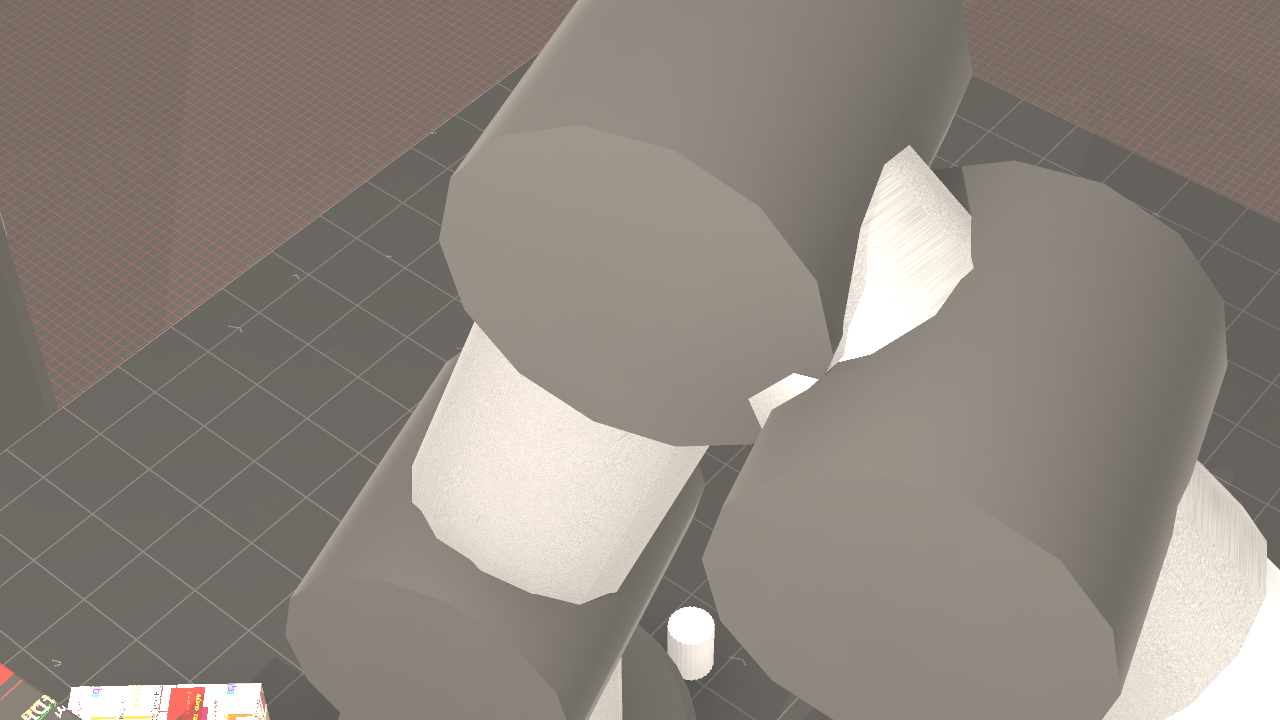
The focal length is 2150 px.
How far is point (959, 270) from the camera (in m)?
0.511
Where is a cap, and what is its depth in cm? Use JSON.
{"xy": [691, 642], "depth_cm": 83.1}
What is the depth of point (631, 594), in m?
0.694
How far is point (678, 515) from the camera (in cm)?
72.0
